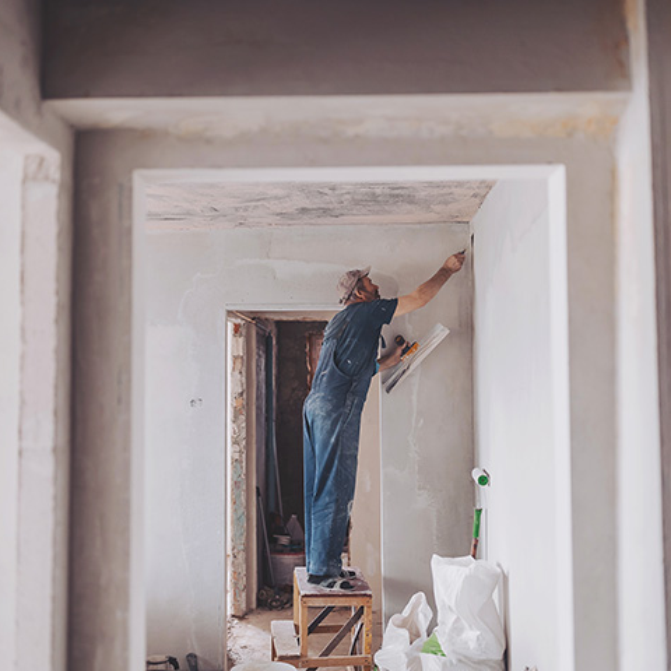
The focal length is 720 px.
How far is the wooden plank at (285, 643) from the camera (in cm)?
394.7
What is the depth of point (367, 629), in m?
3.779
